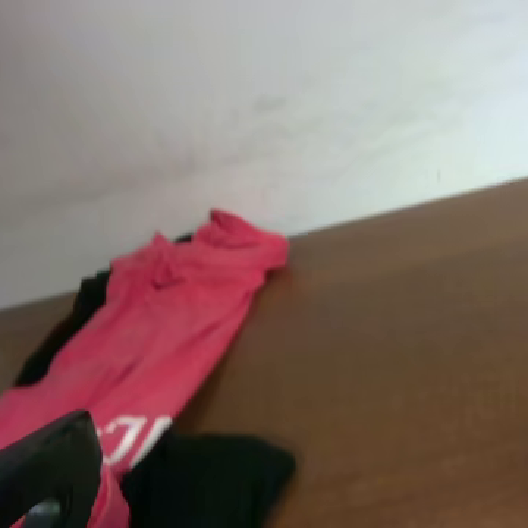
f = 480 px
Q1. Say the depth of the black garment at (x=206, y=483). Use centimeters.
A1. 29.5

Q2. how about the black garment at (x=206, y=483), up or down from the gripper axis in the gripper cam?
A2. down

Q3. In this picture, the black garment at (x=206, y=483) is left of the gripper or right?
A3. left

